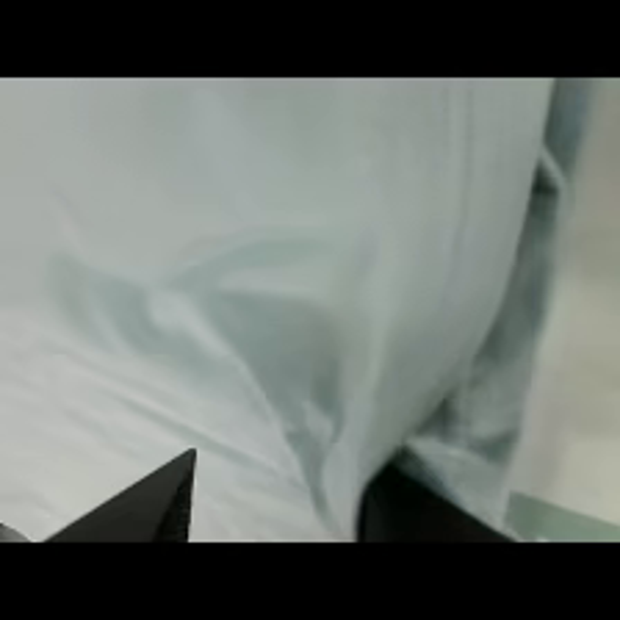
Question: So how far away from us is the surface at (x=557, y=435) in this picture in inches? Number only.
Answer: 6.8

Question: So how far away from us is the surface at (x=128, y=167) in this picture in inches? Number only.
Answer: 8.5

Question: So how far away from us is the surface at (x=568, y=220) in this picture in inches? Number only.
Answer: 5.6

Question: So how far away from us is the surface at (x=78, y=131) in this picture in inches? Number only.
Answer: 8.7

